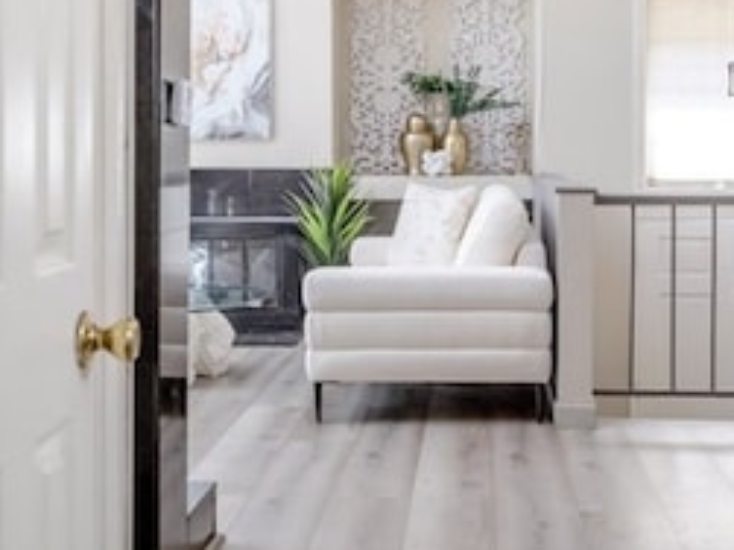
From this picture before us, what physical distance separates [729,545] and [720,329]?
12.8 feet

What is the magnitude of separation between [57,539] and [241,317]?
5585 mm

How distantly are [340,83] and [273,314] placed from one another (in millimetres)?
1751

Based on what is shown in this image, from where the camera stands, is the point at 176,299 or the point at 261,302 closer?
the point at 176,299

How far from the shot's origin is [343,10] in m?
7.77

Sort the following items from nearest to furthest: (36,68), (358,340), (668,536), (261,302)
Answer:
1. (36,68)
2. (668,536)
3. (358,340)
4. (261,302)

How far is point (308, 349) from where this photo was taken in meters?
4.87

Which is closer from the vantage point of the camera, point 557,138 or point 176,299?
point 176,299

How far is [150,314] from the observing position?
289 centimetres

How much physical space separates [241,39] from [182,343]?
4.62 metres

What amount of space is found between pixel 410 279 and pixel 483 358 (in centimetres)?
44

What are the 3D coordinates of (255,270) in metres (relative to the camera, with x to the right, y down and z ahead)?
(-0.67, -0.04, 7.07)

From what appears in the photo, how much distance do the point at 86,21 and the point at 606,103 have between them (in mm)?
6265

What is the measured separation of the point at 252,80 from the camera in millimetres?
7482

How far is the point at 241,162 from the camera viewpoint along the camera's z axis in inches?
298

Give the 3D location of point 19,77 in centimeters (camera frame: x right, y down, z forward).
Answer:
(-37, -21, 121)

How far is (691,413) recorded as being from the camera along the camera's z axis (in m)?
7.09

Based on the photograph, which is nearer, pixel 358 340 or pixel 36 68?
pixel 36 68

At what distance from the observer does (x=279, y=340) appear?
6.86m

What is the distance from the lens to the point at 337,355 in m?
4.82

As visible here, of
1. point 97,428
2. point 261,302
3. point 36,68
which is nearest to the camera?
point 36,68

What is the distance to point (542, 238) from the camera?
18.9 ft

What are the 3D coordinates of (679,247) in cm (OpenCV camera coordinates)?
(192, -17, 695)
